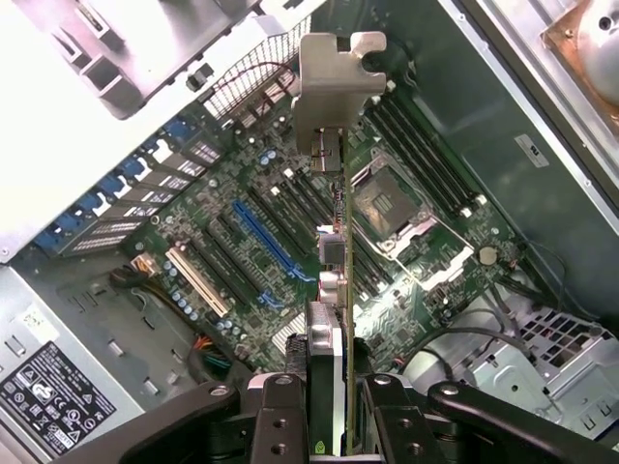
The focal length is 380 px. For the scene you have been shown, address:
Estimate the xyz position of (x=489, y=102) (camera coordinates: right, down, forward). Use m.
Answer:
(0.133, -0.098, 0.278)

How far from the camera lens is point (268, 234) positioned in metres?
0.392

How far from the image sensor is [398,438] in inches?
3.06

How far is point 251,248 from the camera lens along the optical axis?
1.291 feet

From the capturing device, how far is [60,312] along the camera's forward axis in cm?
25.4

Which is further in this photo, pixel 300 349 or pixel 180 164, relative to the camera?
pixel 180 164

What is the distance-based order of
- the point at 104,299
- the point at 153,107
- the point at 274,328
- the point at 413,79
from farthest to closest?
the point at 274,328, the point at 413,79, the point at 104,299, the point at 153,107

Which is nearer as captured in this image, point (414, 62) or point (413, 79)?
point (414, 62)

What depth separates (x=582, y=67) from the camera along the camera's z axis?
415 millimetres

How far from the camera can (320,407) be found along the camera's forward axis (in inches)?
4.85

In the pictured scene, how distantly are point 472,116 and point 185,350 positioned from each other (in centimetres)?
33.0

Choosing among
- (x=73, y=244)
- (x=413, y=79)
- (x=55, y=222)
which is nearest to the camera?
(x=55, y=222)

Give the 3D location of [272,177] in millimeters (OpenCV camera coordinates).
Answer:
(-37, -60, 389)

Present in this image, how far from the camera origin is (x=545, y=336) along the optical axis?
1.246 feet

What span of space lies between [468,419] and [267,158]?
32.5 centimetres

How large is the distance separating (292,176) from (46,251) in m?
0.216

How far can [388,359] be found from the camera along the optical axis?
40.3cm

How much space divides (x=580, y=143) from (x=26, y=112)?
502 millimetres

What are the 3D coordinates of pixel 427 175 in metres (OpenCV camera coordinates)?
(0.123, -0.063, 0.393)

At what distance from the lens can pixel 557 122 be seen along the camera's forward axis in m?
0.247

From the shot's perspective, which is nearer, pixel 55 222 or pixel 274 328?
pixel 55 222

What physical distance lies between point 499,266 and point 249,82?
31.2 cm

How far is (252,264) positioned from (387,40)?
25.0cm
